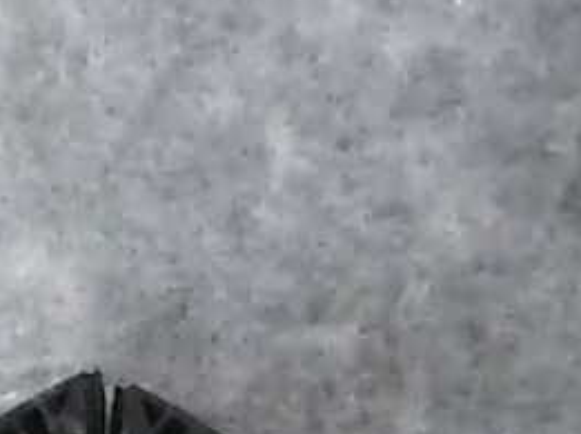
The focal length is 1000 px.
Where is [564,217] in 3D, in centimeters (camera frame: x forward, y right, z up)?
(13.5, 3.5, 0.0)

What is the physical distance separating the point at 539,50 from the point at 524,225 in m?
0.023

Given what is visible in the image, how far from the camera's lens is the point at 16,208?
0.435ft

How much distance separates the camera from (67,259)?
0.132m

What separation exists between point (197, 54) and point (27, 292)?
39 mm

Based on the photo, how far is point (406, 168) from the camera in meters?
0.135

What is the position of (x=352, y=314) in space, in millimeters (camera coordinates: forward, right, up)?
(133, 8, -13)

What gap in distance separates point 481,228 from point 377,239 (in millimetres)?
13

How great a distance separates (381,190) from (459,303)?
1.8cm

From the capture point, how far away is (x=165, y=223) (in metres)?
0.133

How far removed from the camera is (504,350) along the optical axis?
0.437ft

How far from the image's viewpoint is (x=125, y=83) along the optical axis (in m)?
0.134

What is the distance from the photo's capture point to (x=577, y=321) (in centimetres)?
13.4

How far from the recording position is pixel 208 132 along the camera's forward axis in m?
0.134

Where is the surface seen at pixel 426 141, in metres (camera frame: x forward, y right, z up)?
(0.135, 0.018, 0.010)

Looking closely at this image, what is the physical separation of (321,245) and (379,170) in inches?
0.49

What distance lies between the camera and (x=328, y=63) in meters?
0.135
